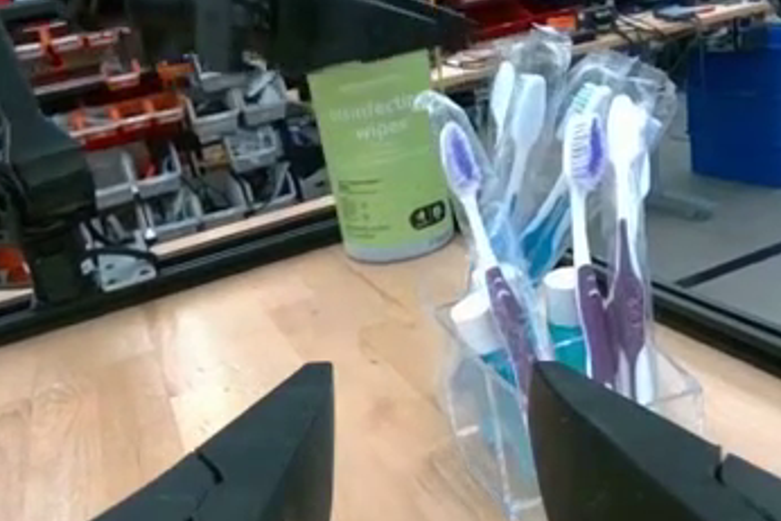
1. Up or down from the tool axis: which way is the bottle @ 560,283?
down
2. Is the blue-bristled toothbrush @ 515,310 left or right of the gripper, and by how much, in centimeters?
5.0 centimeters to the right
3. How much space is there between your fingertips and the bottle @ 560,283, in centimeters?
19.4 centimeters
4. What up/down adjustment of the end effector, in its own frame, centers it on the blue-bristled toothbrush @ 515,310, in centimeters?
6.1 centimeters down
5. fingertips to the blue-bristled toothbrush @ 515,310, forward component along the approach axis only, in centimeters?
16.5 centimeters
